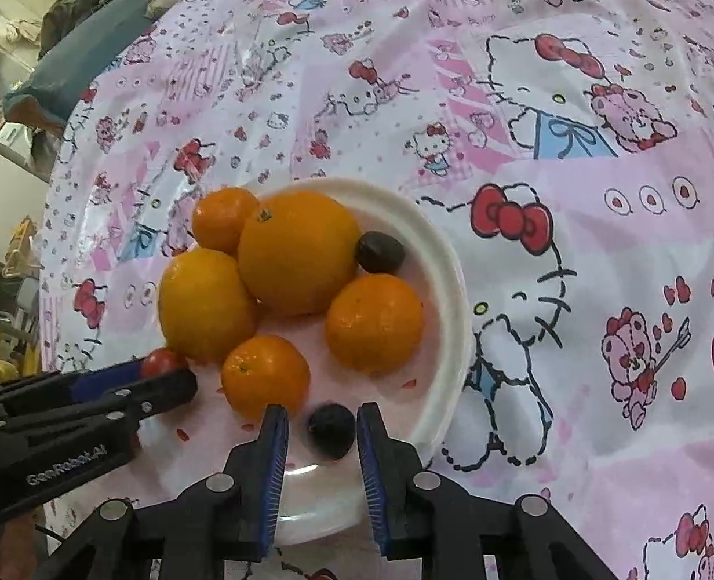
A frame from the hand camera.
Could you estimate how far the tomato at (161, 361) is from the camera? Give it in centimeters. The camera is 17.0 cm from the tomato at (161, 361).
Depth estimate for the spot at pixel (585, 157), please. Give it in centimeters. 15.4 cm from the camera.
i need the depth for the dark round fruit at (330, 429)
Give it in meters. It's 0.136 m away.
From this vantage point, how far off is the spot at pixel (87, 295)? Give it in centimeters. It's about 25.2 cm away.
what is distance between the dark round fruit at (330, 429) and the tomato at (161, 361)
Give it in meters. They're about 0.103 m apart.
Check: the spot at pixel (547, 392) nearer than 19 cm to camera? Yes
